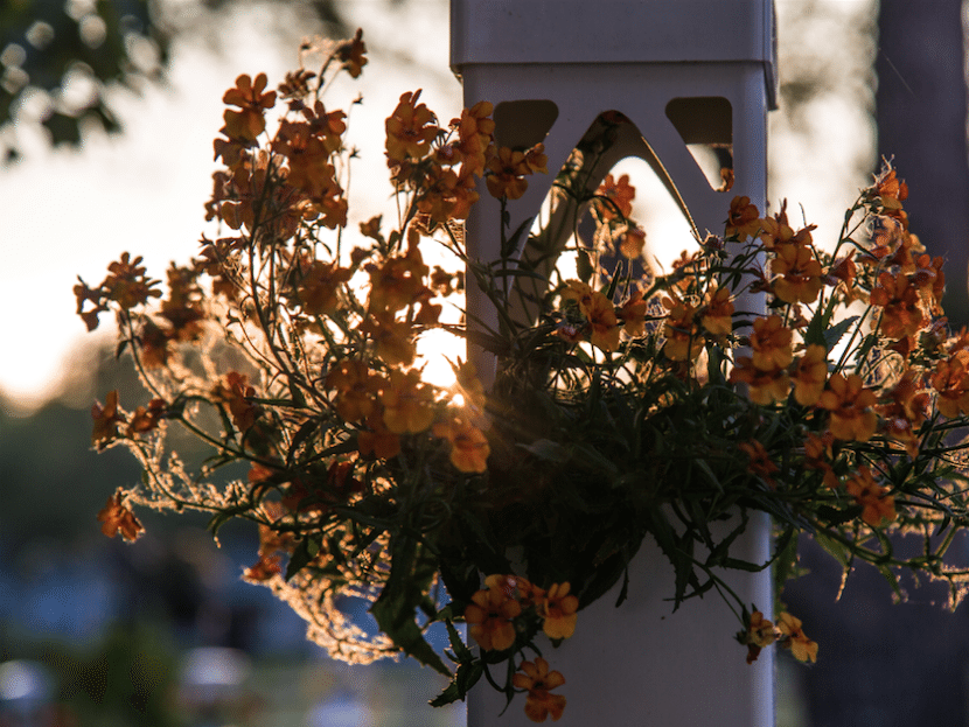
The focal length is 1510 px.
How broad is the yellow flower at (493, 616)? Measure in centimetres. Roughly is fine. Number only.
2
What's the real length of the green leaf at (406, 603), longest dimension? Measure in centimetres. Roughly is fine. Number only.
5
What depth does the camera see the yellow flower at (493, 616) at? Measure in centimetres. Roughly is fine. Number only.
56
